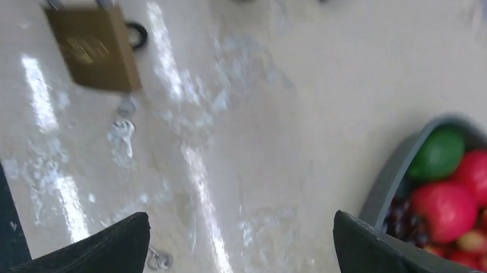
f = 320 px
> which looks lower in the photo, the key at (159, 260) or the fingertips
the key at (159, 260)
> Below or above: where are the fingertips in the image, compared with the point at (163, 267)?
above
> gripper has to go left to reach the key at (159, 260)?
yes
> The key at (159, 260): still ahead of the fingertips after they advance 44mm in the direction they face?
yes
